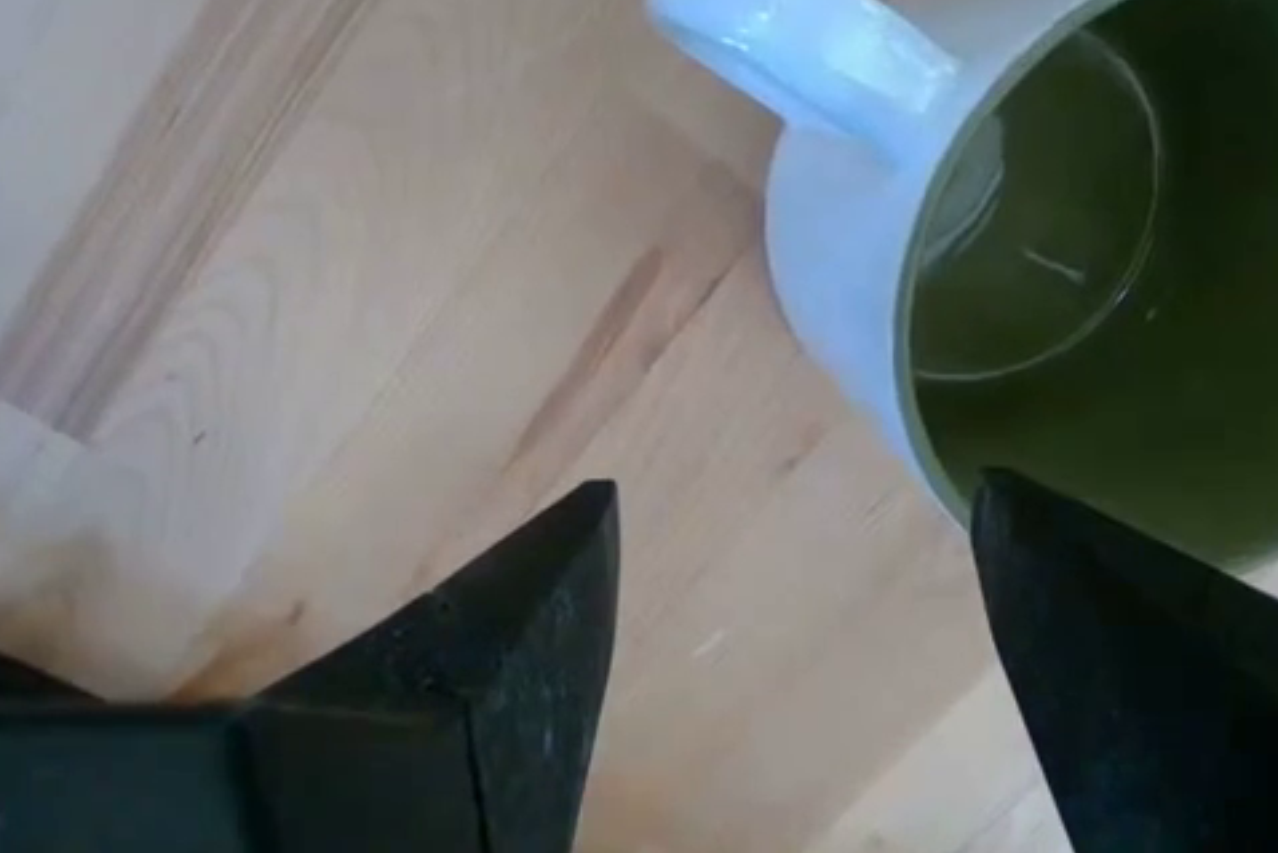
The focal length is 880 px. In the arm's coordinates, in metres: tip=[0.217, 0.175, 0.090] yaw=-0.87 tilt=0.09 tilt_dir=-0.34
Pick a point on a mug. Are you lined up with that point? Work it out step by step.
Mug: pixel (1148, 183)
Where the gripper would land: (716, 323)
Offset right in the picture ≈ 0.098 m
Offset up in the picture ≈ 0.034 m
Picture right, in the arm's axes = (cos(yaw), sin(yaw)) = (cos(-0.87), sin(-0.87)) = (0.645, -0.764)
Picture up, in the arm's axes = (-sin(yaw), cos(yaw)) = (0.764, 0.645)
Move = offset right * picture right + offset up * picture up = 0.098 * (0.645, -0.764) + 0.034 * (0.764, 0.645) = (0.089, -0.053) m
New position = tip + move = (0.217, 0.175) + (0.089, -0.053) = (0.306, 0.122) m
Length of the move = sqrt(0.089^2 + (-0.053)^2) = 0.104 m
Lined up (within 0.02 m)? 0.104 >= 0.02, so no
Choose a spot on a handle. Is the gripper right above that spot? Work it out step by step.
Handle: pixel (755, 6)
Where the gripper would land: (716, 323)
Offset right in the picture ≈ -0.003 m
Offset up in the picture ≈ 0.063 m
Picture right, in the arm's axes = (cos(yaw), sin(yaw)) = (cos(-0.87), sin(-0.87)) = (0.645, -0.764)
Picture up, in the arm's axes = (-sin(yaw), cos(yaw)) = (0.764, 0.645)
Move = offset right * picture right + offset up * picture up = -0.003 * (0.645, -0.764) + 0.063 * (0.764, 0.645) = (0.046, 0.043) m
New position = tip + move = (0.217, 0.175) + (0.046, 0.043) = (0.263, 0.218) m
Length of the move = sqrt(0.046^2 + 0.043^2) = 0.063 m
Lined up (within 0.02 m)? 0.063 >= 0.02, so no
